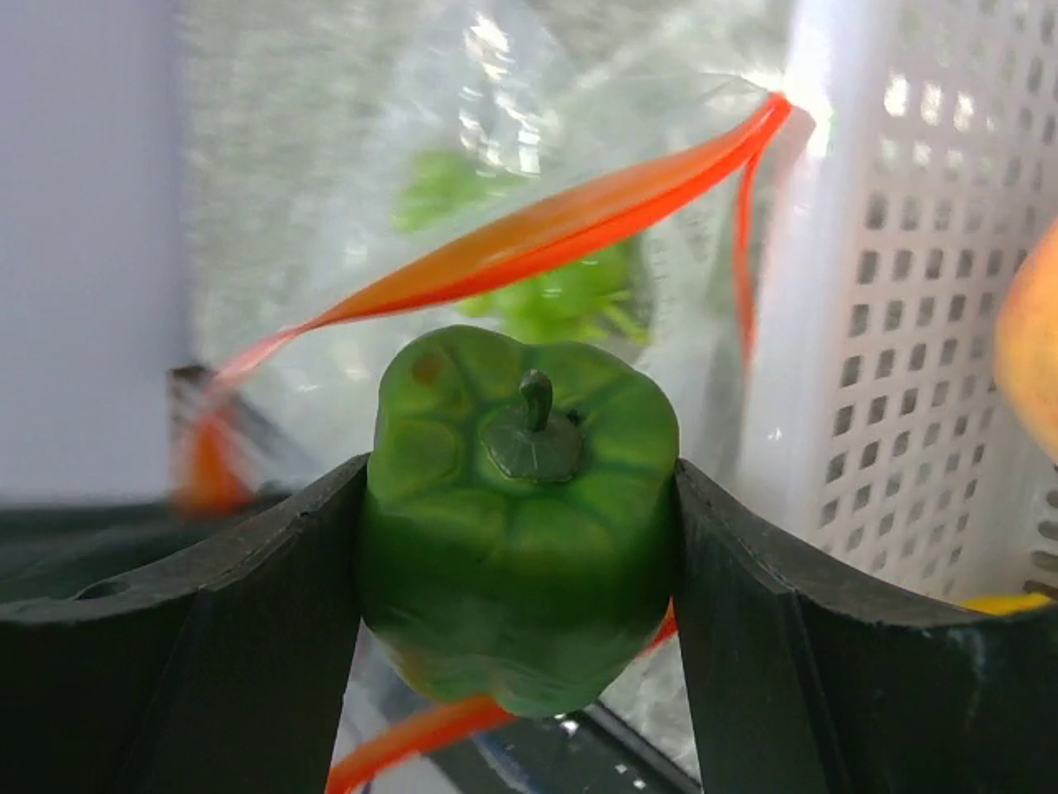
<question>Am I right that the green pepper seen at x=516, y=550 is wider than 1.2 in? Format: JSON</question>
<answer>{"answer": true}</answer>
